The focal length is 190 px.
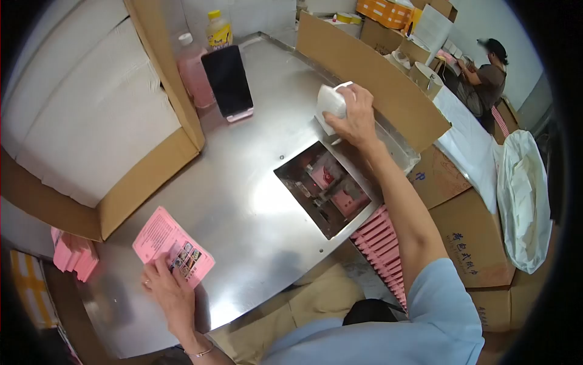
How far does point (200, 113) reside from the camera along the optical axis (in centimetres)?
43.8

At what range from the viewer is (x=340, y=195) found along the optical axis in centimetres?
50.1

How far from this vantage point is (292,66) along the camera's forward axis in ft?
1.58

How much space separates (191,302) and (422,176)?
67.8 cm

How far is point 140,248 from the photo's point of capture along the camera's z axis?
292mm

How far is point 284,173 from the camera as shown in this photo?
448 mm

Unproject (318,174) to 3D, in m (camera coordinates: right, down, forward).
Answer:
(0.115, -0.009, 0.538)

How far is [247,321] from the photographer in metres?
0.39

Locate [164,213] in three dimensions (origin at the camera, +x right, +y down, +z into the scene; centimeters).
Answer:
(-23.5, 7.5, 32.7)

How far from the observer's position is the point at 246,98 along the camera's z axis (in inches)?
16.13

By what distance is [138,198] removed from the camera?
341mm

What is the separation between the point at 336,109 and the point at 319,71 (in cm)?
22.0

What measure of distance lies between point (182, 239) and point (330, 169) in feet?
1.29

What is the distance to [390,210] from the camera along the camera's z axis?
30.5 cm

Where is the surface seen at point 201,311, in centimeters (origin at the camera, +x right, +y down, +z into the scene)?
(-15.0, 26.0, 26.9)
